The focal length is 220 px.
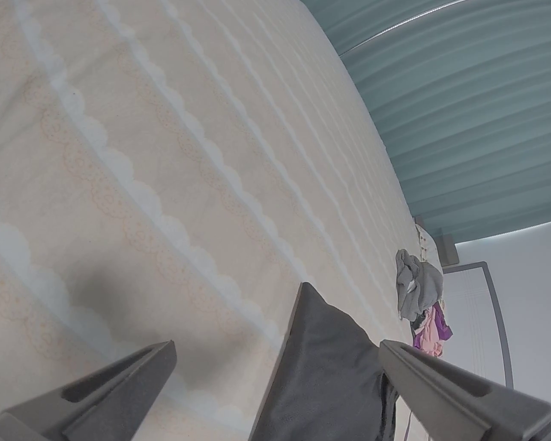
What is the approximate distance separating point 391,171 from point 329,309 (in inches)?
41.31

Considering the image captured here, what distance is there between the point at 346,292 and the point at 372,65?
1.522 m

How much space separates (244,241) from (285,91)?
26.6 centimetres

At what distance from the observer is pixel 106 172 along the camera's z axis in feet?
0.375

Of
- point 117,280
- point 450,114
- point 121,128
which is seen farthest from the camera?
point 450,114

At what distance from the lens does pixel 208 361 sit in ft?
0.422

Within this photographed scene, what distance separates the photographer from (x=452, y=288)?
1249mm

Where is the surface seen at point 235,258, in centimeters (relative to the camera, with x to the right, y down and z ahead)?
(-3.2, 3.0, 17.3)

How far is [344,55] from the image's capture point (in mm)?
1238

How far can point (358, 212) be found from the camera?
42.6cm

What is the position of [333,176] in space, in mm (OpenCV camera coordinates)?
(101, -77, 376)

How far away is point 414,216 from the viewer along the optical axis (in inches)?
65.95

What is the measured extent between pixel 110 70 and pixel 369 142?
0.831m

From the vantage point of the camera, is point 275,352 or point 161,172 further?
point 275,352

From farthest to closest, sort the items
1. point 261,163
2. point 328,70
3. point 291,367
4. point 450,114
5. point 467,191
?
point 467,191 > point 450,114 > point 328,70 > point 261,163 > point 291,367

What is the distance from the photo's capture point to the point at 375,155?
777 millimetres

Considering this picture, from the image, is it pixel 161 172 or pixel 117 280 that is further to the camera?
pixel 161 172

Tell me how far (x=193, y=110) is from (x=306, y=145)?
0.190 metres

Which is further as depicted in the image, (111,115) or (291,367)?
(291,367)

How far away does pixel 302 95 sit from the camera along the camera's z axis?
1.245ft

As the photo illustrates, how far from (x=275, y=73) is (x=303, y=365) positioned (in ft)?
1.281

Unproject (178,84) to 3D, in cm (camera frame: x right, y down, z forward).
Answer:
(-8.6, -12.2, 17.2)

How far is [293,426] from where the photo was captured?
140 millimetres
